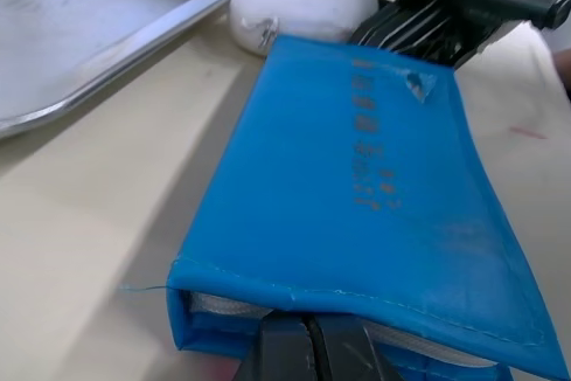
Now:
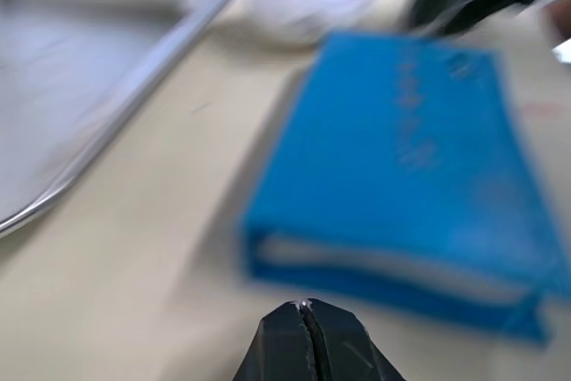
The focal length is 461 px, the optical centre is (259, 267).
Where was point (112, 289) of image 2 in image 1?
[96, 195]
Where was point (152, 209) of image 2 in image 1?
[145, 138]
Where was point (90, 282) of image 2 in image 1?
[77, 186]
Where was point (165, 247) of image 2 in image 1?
[151, 170]
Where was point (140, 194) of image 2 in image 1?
[137, 124]
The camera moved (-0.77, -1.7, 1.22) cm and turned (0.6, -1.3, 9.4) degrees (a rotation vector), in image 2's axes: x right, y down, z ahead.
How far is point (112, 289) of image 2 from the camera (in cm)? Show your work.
Match in image 1: (96, 195)
Lens distortion: small
Corrected for the turn = (96, 195) rotated by (-0.6, 1.3, -9.4) degrees = (99, 227)
Disparity in y = 227 - 289 = -62 px
Pixels from centre = 227 - 267 = -40 px
Depth = (focal length × move down - pixels from centre × move ahead) / disparity = (461 × (-1.7) - (-40) × 1.22) / (-62) = (-783.7 - (-48.8)) / (-62) = -734.9 / (-62) = 11.9 cm
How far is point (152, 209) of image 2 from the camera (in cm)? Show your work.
Match in image 1: (145, 138)
Lens distortion: small
Corrected for the turn = (145, 138) rotated by (-0.6, 1.3, -9.4) degrees = (137, 163)
Disparity in y = 163 - 209 = -46 px
Pixels from centre = 163 - 267 = -104 px
Depth = (focal length × move down - pixels from centre × move ahead) / disparity = (461 × (-1.7) - (-104) × 1.22) / (-46) = (-783.7 - (-126.88)) / (-46) = -656.82 / (-46) = 14.3 cm
